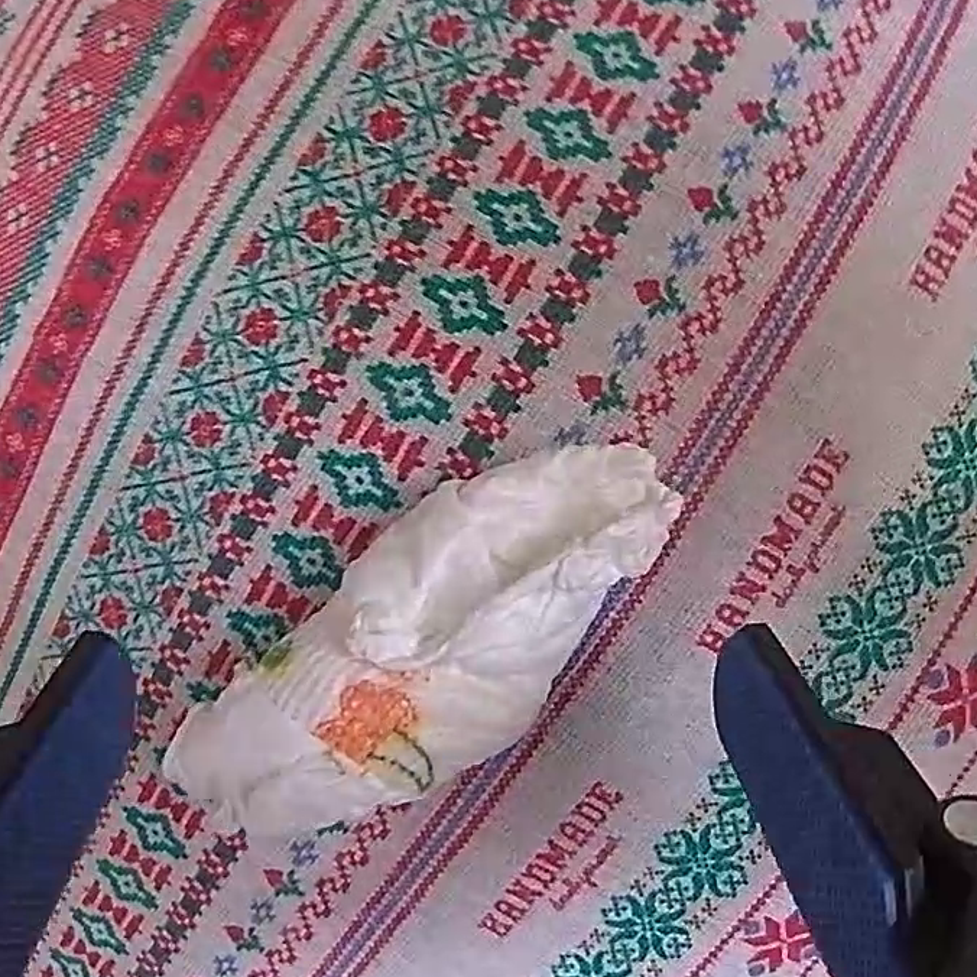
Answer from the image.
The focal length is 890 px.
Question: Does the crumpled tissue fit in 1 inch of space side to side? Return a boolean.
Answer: false

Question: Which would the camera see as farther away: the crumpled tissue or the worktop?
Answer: the worktop

